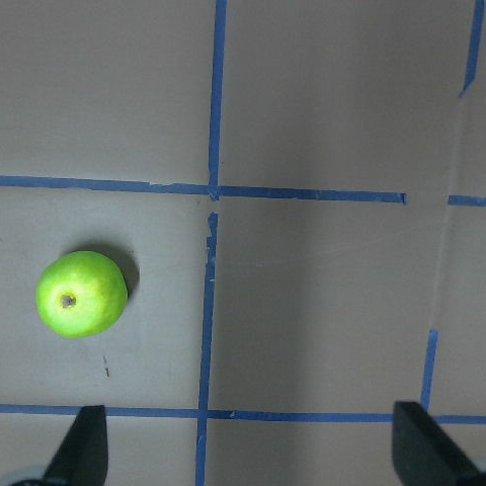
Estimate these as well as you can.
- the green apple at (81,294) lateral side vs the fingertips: left
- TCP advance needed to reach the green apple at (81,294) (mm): 251
